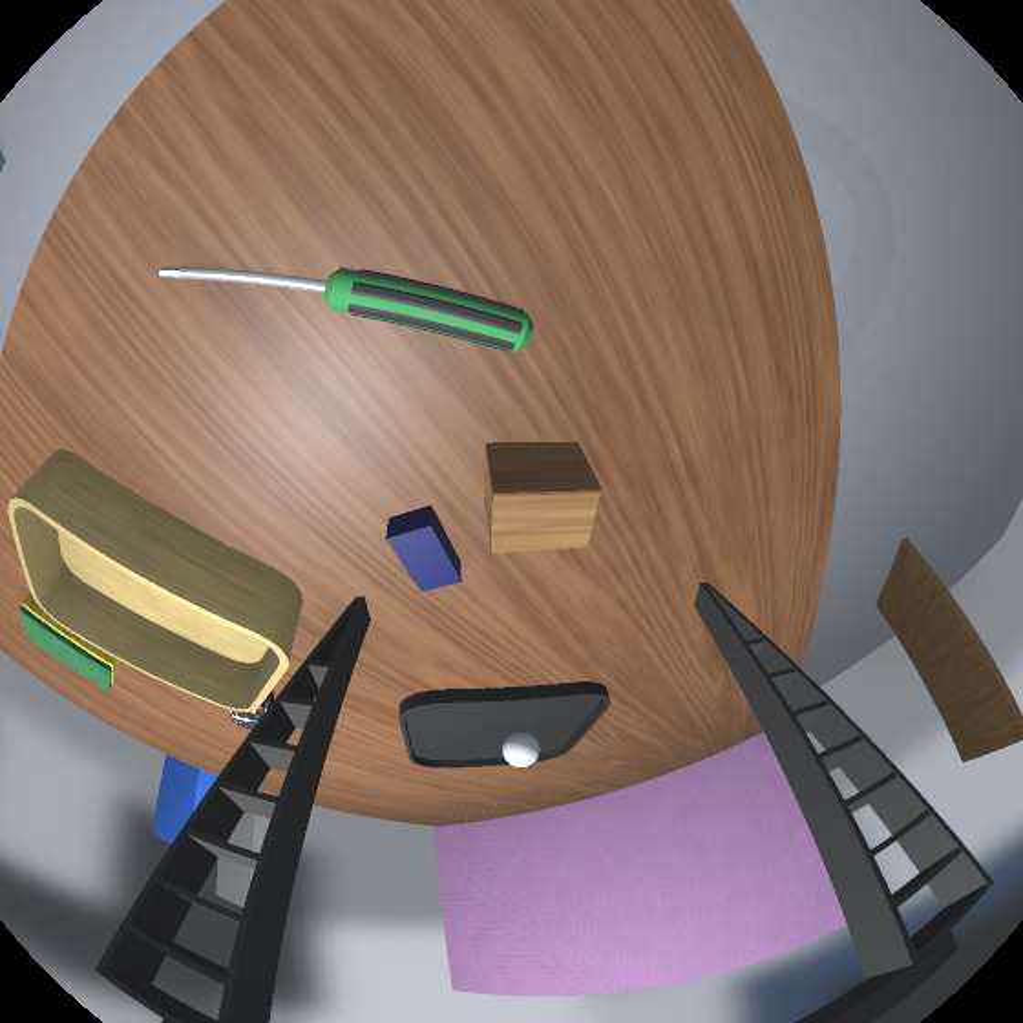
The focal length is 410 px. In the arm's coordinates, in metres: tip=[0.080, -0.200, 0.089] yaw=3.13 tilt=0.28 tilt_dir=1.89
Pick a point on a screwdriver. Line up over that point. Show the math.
Screwdriver: pixel (397, 302)
Where the gripper would land: (518, 520)
Gap right in the picture ~ -0.037 m
Gap up in the picture ~ 0.079 m
Picture right, in the arm's axes = (cos(yaw), sin(yaw)) = (cos(3.13), sin(3.13)) = (-1.000, 0.012)
Picture up, in the arm's axes = (-sin(yaw), cos(yaw)) = (-0.012, -1.000)
Move = gap right * picture right + gap up * picture up = -0.037 * (-1.000, 0.012) + 0.079 * (-0.012, -1.000) = (0.036, -0.079) m
Target = tip + move = (0.080, -0.200) + (0.036, -0.079) = (0.116, -0.279) m
Distance to move = sqrt(0.036**2 + (-0.079)**2) = 0.087 m
Lined up before the move (within 0.02 m)? 0.087 >= 0.02, so no
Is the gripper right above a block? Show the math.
Block: pixel (539, 495)
Where the gripper would land: (518, 520)
Gap right in the picture ~ 0.007 m
Gap up in the picture ~ 0.011 m
Picture right, in the arm's axes = (cos(yaw), sin(yaw)) = (cos(3.13), sin(3.13)) = (-1.000, 0.012)
Picture up, in the arm's axes = (-sin(yaw), cos(yaw)) = (-0.012, -1.000)
Move = gap right * picture right + gap up * picture up = 0.007 * (-1.000, 0.012) + 0.011 * (-0.012, -1.000) = (-0.007, -0.011) m
Target = tip + move = (0.080, -0.200) + (-0.007, -0.011) = (0.073, -0.211) m
Distance to move = sqrt((-0.007)**2 + (-0.011)**2) = 0.013 m
Lined up (within 0.02 m)? 0.013 < 0.02, so yes
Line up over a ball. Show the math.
Ball: pixel (521, 749)
Where the gripper would land: (518, 520)
Gap right in the picture ~ 0.007 m
Gap up in the picture ~ -0.327 m
Picture right, in the arm's axes = (cos(yaw), sin(yaw)) = (cos(3.13), sin(3.13)) = (-1.000, 0.012)
Picture up, in the arm's axes = (-sin(yaw), cos(yaw)) = (-0.012, -1.000)
Move = gap right * picture right + gap up * picture up = 0.007 * (-1.000, 0.012) + (-0.327) * (-0.012, -1.000) = (-0.003, 0.327) m
Target = tip + move = (0.080, -0.200) + (-0.003, 0.327) = (0.077, 0.127) m
Distance to move = sqrt((-0.003)**2 + 0.327**2) = 0.327 m
Lined up before the move (within 0.02 m)? 0.327 >= 0.02, so no
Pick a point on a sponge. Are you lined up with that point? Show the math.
Sponge: pixel (79, 649)
Where the gripper would land: (518, 520)
Gap right in the picture ~ -0.379 m
Gap up in the picture ~ -0.111 m
Picture right, in the arm's axes = (cos(yaw), sin(yaw)) = (cos(3.13), sin(3.13)) = (-1.000, 0.012)
Picture up, in the arm's axes = (-sin(yaw), cos(yaw)) = (-0.012, -1.000)
Move = gap right * picture right + gap up * picture up = -0.379 * (-1.000, 0.012) + (-0.111) * (-0.012, -1.000) = (0.380, 0.106) m
Target = tip + move = (0.080, -0.200) + (0.380, 0.106) = (0.460, -0.094) m
Distance to move = sqrt(0.380**2 + 0.106**2) = 0.395 m
Lined up (within 0.02 m)? 0.395 >= 0.02, so no
